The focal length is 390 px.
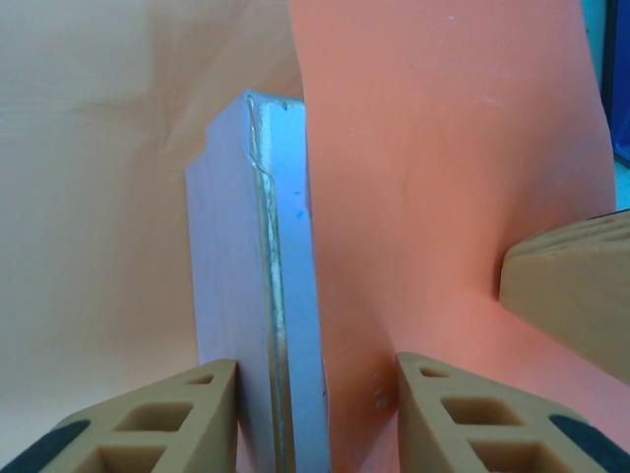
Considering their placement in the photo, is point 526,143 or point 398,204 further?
point 526,143

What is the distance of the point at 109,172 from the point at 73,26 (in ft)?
0.153

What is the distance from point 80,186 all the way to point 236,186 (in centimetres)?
6.7

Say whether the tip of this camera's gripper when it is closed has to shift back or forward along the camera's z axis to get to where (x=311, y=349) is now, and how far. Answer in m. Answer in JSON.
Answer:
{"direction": "back", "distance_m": 0.017}

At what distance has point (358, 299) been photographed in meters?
0.085

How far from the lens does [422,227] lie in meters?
0.096

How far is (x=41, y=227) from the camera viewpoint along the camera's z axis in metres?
0.113

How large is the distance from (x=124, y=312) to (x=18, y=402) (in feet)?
0.117

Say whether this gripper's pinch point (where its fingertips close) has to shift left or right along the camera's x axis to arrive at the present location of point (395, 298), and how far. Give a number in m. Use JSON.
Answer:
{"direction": "right", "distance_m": 0.019}

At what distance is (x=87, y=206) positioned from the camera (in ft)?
0.390

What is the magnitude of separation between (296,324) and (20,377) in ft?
0.298

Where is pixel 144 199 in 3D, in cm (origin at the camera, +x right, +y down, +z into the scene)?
(-5.6, -1.1, 12.7)

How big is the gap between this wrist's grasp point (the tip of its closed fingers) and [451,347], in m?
0.036

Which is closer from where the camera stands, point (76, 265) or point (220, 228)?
point (220, 228)

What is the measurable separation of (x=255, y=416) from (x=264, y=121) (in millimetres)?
59

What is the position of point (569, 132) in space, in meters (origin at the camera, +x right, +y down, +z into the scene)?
(0.090, -0.035, 0.132)

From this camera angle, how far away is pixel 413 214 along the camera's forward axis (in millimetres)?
94

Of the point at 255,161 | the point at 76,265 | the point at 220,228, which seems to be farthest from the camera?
the point at 76,265

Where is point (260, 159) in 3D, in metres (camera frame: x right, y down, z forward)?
(-0.010, -0.014, 0.073)

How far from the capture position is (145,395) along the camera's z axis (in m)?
0.073

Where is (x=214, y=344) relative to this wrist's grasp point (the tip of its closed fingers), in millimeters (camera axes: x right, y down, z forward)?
(-28, -3, 15)

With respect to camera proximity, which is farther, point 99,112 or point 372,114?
point 99,112

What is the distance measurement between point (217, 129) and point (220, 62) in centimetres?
6.6

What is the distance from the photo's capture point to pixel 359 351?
84 millimetres

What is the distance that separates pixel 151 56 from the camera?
130 millimetres

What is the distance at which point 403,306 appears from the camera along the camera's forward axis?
0.091m

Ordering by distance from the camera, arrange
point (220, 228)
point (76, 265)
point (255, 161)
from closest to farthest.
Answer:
point (255, 161)
point (220, 228)
point (76, 265)
